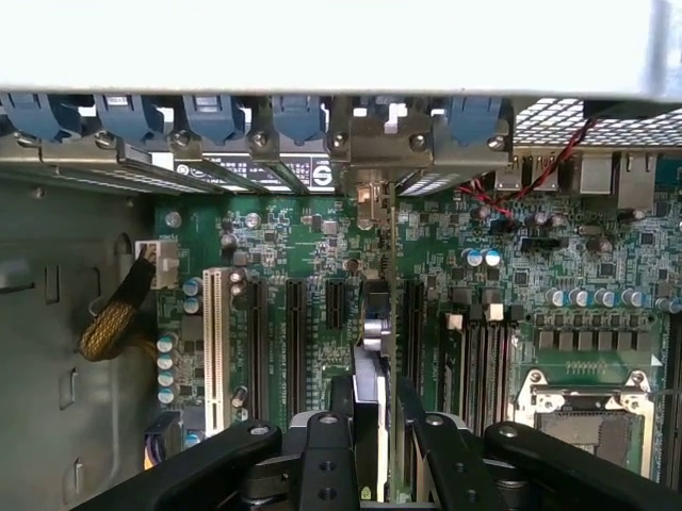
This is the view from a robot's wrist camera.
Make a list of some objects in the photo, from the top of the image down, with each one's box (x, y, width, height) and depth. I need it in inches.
- blue plastic clip: [0, 93, 81, 50], 3.8 in
- blue plastic clip: [183, 95, 63, 50], 3.8 in
- blue plastic clip: [95, 95, 69, 49], 3.8 in
- blue plastic clip: [272, 96, 53, 49], 3.8 in
- blue plastic clip: [448, 96, 53, 49], 3.8 in
- cylindrical capacitor: [586, 237, 27, 16], 8.2 in
- cylindrical capacitor: [461, 248, 22, 19], 8.3 in
- cylindrical capacitor: [482, 249, 20, 18], 8.3 in
- white PCI slot: [202, 268, 28, 168], 8.3 in
- cylindrical capacitor: [182, 277, 20, 20], 8.5 in
- black PCIe slot: [286, 279, 21, 140], 8.5 in
- black PCIe slot: [247, 279, 22, 140], 8.5 in
- black PCIe slot: [403, 281, 22, 113], 8.5 in
- cylindrical capacitor: [595, 289, 20, 19], 8.3 in
- cylindrical capacitor: [621, 289, 23, 19], 8.4 in
- cylindrical capacitor: [569, 289, 19, 19], 8.4 in
- cylindrical capacitor: [546, 289, 18, 18], 8.3 in
- cylindrical capacitor: [183, 297, 18, 17], 8.5 in
- cylindrical capacitor: [157, 332, 21, 21], 8.5 in
- cylindrical capacitor: [230, 386, 17, 23], 8.6 in

